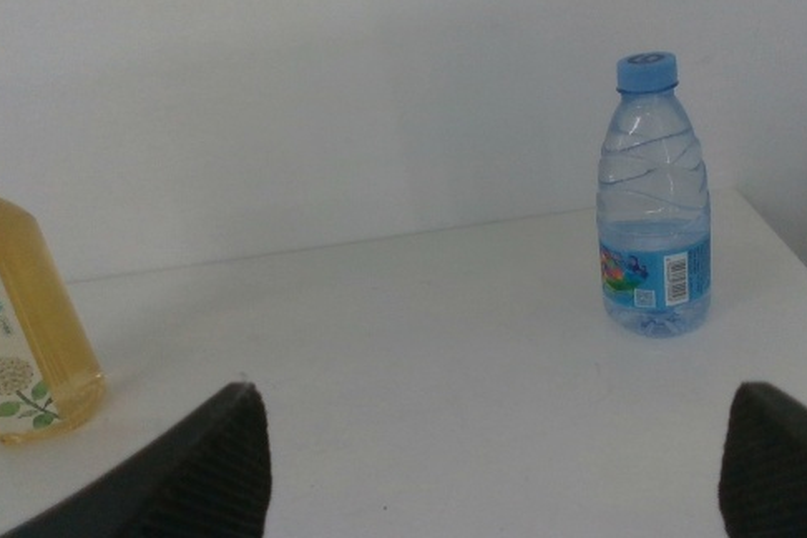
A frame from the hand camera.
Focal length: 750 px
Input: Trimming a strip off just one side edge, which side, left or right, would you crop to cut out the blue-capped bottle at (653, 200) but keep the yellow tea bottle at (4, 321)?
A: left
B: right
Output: B
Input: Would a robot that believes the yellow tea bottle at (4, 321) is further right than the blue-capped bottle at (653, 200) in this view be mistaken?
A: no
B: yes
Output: B
